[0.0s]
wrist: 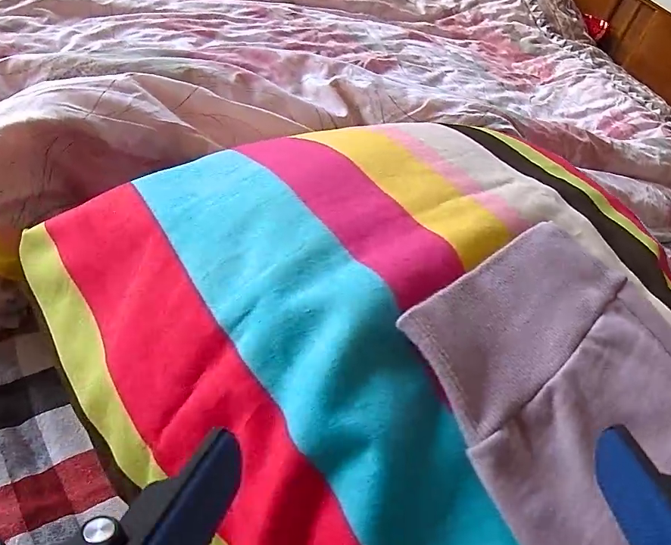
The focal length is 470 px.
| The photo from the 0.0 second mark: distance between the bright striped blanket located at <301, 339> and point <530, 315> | 10 cm. |
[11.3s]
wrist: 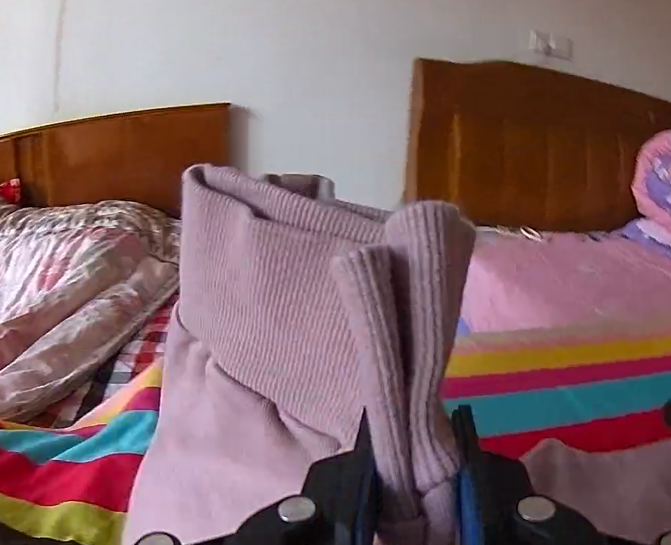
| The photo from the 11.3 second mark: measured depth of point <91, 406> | 75 cm. |
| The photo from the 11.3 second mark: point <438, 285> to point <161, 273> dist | 124 cm. |
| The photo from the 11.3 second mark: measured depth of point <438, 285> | 9 cm. |
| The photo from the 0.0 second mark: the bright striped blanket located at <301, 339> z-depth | 18 cm. |
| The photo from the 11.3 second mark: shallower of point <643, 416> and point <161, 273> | Point <643, 416>. |
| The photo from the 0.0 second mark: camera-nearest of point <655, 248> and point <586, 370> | Point <586, 370>. |
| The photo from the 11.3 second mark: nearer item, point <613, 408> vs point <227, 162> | Point <613, 408>. |
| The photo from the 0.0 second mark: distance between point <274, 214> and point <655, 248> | 29 cm. |
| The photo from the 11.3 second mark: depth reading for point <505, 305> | 100 cm. |
